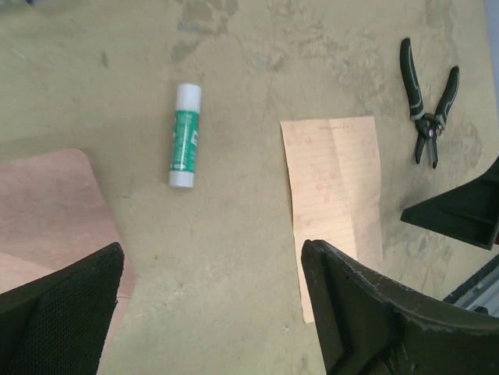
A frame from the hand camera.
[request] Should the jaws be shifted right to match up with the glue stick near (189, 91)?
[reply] no
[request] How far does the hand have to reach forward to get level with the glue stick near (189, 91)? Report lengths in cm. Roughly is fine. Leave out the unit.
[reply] 15
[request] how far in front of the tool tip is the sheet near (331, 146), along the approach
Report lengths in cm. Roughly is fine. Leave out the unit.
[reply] 20
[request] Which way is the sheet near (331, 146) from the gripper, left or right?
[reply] right
